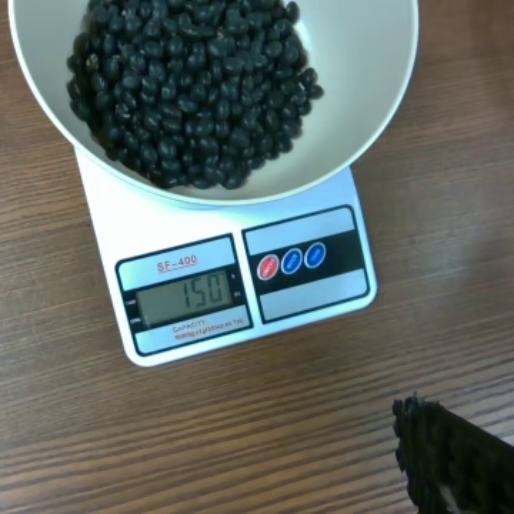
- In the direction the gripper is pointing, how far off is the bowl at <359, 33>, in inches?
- 7.1 inches
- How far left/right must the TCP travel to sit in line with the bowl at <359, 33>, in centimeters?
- 8.1 centimeters right
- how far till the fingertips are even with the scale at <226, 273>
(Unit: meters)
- 0.161 meters
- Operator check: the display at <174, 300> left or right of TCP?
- Left
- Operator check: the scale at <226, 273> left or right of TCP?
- Right
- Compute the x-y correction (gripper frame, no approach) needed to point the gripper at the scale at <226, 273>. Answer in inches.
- 0.7 inches right; 2.0 inches down
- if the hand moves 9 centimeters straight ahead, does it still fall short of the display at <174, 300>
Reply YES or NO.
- YES
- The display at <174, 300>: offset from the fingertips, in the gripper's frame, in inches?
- 0.4 inches left; 2.5 inches down; 6.0 inches forward
